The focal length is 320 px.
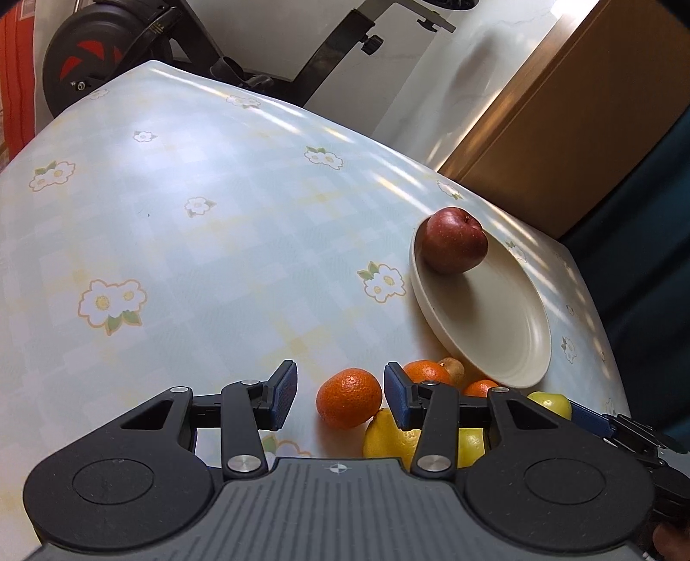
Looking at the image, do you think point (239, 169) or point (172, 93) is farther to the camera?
point (172, 93)

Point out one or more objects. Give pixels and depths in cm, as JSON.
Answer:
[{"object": "tangerine", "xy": [349, 397], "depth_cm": 16.4}, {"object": "plate", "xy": [500, 337], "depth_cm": 30.0}]

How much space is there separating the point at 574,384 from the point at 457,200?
12.17 inches

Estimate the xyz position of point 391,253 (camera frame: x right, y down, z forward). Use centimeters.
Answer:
(4.9, -3.6, 29.8)

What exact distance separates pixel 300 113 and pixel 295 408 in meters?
0.372

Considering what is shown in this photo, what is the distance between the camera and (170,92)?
0.303m

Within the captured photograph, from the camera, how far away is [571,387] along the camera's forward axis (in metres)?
0.323

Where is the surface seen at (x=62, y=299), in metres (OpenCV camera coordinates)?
(-0.173, 0.005, 0.147)

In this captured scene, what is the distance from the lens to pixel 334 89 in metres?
0.906

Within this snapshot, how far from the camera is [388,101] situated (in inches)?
36.94

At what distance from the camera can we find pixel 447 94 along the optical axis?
611 mm

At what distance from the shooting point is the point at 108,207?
19.3 cm

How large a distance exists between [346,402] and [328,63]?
2.416 feet

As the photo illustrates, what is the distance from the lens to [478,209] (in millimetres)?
451

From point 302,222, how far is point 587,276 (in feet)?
2.281

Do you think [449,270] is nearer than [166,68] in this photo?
Yes

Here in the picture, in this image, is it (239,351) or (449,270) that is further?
(449,270)

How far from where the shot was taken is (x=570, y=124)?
382 millimetres
